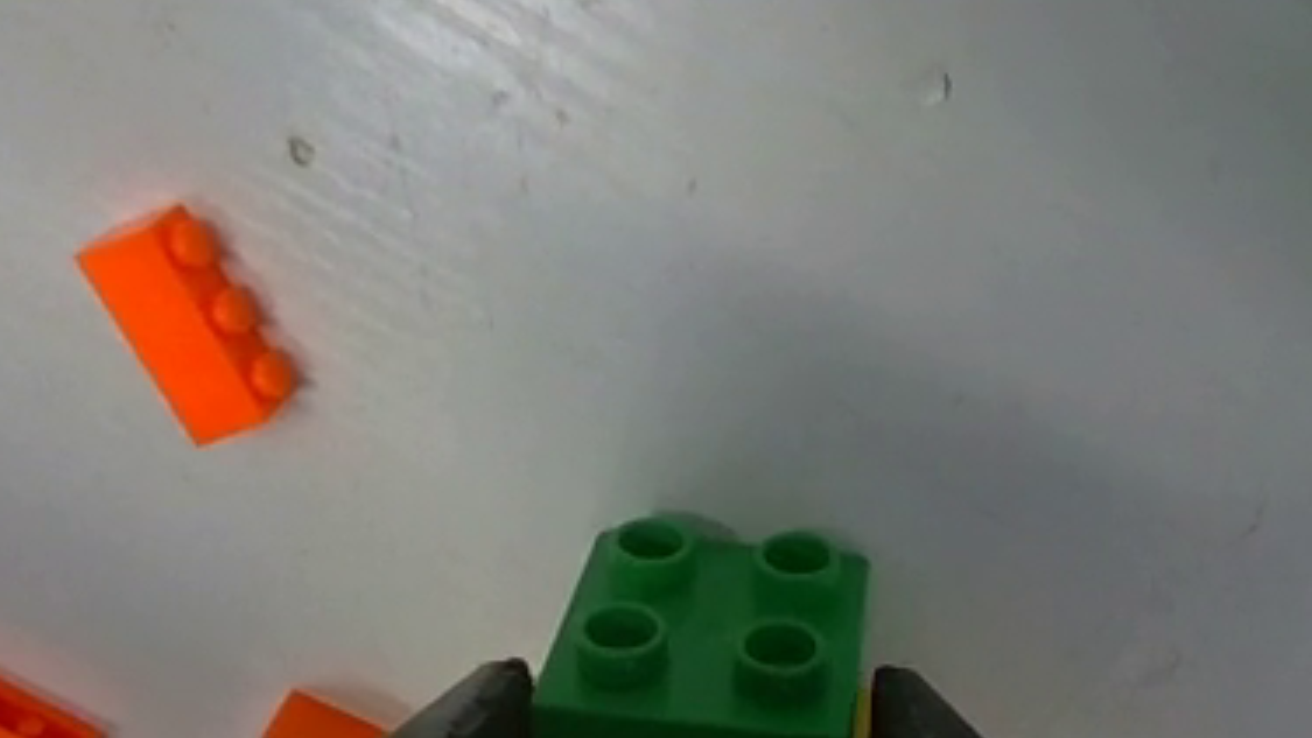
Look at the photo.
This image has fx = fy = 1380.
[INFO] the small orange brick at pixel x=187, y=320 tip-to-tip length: 2.4 cm.
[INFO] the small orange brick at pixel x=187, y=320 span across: 1.4 cm.
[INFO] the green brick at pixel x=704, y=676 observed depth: 13.7 cm.
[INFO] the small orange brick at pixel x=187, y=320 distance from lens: 14.4 cm.
